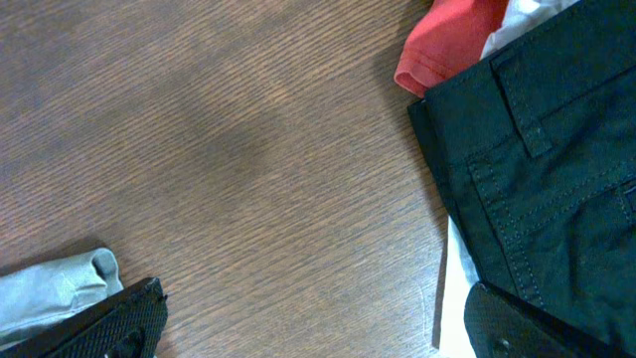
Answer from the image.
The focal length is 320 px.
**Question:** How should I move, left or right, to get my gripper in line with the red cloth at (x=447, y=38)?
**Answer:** Right

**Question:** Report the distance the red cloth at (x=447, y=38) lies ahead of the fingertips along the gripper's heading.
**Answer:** 12.4 centimeters

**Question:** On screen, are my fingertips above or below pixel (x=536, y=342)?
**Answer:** Above

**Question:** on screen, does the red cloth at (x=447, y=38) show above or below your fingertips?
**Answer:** Above

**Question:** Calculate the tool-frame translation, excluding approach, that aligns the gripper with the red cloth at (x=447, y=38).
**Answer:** 7.3 centimeters right / 6.8 centimeters up

